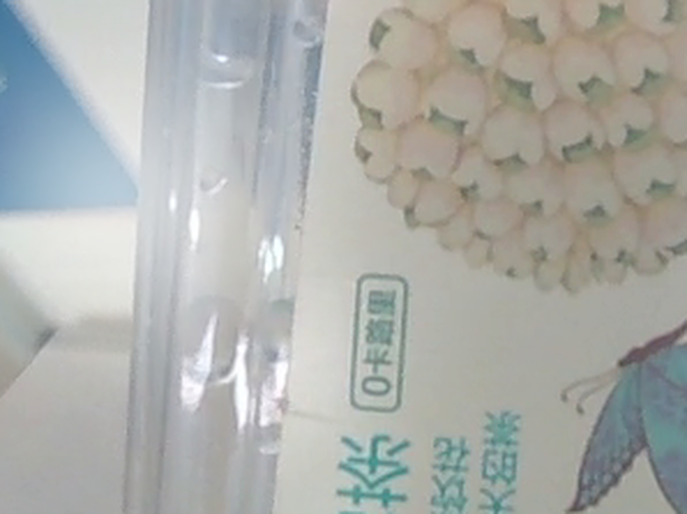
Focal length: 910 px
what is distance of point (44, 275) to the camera Somewhere near 92.3 centimeters.
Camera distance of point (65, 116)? About 72.2 centimeters from the camera.
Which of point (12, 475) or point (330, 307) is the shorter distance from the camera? Point (330, 307) is nearer.
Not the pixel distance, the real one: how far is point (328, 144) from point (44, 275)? I get 90.6 centimeters.
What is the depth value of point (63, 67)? About 68.1 centimeters from the camera.
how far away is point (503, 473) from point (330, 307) approx 1.6 centimeters
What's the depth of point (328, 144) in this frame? Roughly 6.2 centimeters from the viewpoint.
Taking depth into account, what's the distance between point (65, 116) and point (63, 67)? That's roughly 5.1 centimeters.
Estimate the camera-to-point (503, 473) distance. About 5.9 centimeters.
